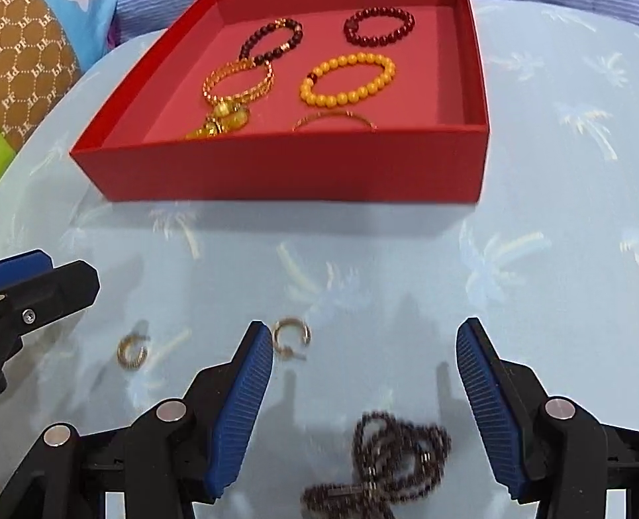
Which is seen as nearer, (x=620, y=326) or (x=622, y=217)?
(x=620, y=326)

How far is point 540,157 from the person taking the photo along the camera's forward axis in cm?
20.0

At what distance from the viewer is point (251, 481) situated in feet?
0.49

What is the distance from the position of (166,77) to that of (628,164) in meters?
0.34

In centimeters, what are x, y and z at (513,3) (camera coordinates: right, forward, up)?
(17.7, 29.9, 24.0)

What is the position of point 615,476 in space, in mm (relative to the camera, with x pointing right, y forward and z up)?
(58, 58, -46)

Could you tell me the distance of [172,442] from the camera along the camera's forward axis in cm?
7.4

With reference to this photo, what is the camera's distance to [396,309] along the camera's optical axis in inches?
6.91

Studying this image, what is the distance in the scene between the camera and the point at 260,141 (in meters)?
0.18

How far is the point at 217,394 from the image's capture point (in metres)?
0.09

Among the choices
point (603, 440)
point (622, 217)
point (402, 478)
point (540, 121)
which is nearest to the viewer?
point (603, 440)

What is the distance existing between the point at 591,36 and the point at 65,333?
1.469 feet

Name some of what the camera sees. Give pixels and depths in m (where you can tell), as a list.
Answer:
- dark beaded necklace (376,473)
- light blue palm-print cloth (627,281): 0.152 m
- red tray (295,175): 0.198 m

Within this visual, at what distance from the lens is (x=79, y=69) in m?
0.41

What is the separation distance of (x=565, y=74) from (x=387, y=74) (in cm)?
13.1

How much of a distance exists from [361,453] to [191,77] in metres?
0.32

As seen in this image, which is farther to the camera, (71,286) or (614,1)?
(614,1)

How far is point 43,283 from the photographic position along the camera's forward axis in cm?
12.7
